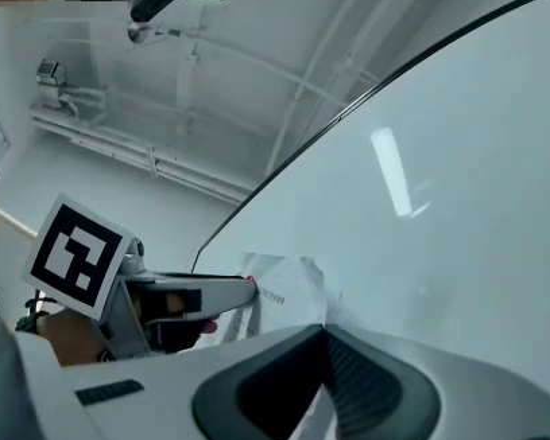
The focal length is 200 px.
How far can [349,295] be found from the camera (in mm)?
112

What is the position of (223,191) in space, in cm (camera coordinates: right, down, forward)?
(-55.8, -30.2, 220.2)

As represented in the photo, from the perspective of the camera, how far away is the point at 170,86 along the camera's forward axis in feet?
7.166

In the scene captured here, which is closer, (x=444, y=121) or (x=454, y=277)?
(x=454, y=277)

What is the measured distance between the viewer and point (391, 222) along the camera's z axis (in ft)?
0.363

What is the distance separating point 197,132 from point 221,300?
9.514ft

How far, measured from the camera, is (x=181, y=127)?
249.8cm

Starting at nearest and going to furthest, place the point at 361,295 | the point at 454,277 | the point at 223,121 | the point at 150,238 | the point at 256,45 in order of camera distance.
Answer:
1. the point at 454,277
2. the point at 361,295
3. the point at 256,45
4. the point at 150,238
5. the point at 223,121

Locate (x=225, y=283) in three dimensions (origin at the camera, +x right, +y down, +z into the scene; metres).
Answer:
(-0.049, 0.060, 0.194)

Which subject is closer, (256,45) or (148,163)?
(256,45)

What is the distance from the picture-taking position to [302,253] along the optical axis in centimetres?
17.7

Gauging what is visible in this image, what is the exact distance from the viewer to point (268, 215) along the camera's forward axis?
29.2cm

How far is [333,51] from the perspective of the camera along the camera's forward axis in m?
1.404

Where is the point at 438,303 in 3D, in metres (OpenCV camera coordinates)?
(0.070, 0.037, 0.067)

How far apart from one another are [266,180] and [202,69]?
2.324 metres

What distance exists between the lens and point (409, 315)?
0.249ft

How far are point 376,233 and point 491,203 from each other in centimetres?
6.8

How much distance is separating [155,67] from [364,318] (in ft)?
9.994

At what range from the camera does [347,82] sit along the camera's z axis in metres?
1.518

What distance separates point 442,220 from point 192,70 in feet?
8.836

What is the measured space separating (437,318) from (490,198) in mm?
63

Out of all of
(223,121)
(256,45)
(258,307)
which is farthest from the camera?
(223,121)

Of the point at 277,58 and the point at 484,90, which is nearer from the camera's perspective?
the point at 484,90
